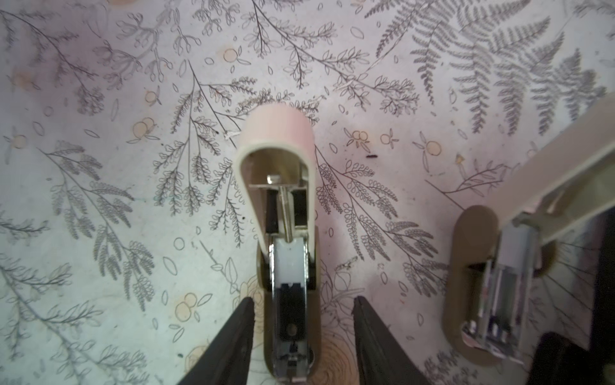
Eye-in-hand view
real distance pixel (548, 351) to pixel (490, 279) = 4.9 cm
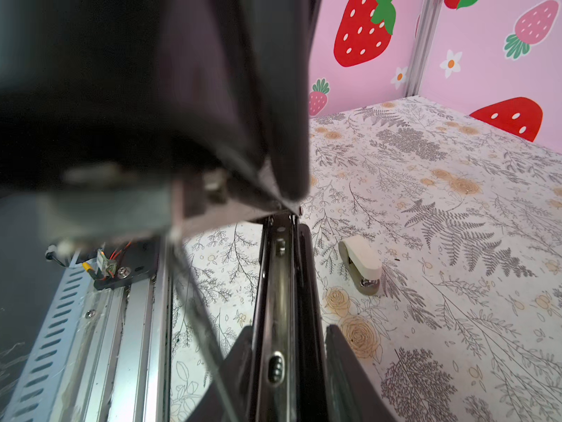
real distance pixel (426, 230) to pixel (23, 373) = 48.0 cm
